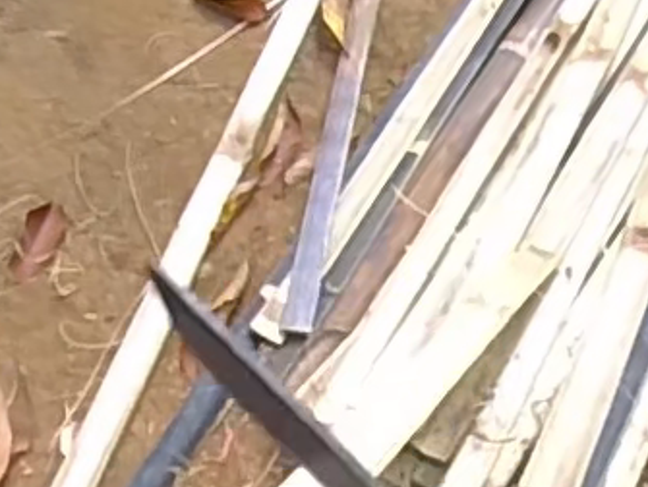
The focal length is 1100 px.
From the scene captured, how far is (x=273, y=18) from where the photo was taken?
1.139m

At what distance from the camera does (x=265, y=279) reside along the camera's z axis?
99.7cm

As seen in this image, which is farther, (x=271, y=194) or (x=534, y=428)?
(x=271, y=194)

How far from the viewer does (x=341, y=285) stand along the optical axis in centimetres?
98.9

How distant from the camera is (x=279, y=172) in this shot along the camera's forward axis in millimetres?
1053

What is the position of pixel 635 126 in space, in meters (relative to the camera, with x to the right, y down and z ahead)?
(0.312, -0.117, 1.085)

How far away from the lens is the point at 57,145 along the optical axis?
1.052 meters

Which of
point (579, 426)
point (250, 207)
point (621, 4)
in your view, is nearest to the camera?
point (579, 426)

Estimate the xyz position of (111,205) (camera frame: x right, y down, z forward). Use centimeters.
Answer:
(-19.7, -3.5, 102.5)

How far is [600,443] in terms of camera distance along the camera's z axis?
0.903 metres

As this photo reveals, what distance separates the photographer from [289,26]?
113.6 cm

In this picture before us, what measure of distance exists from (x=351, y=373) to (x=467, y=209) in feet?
0.650

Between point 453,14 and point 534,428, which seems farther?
point 453,14

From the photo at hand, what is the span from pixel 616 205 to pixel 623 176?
0.124ft

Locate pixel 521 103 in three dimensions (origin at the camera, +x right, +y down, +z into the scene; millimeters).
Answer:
(200, -142, 1097)

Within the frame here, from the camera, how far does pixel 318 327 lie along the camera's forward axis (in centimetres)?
96.6

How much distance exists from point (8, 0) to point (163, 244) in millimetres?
333

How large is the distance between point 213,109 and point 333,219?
17.8 cm

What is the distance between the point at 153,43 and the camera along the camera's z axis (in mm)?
1121

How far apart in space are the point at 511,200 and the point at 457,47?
0.206 meters

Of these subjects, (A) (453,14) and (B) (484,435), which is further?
(A) (453,14)

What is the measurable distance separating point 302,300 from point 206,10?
0.354 meters

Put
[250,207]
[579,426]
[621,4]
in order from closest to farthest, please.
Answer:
1. [579,426]
2. [250,207]
3. [621,4]
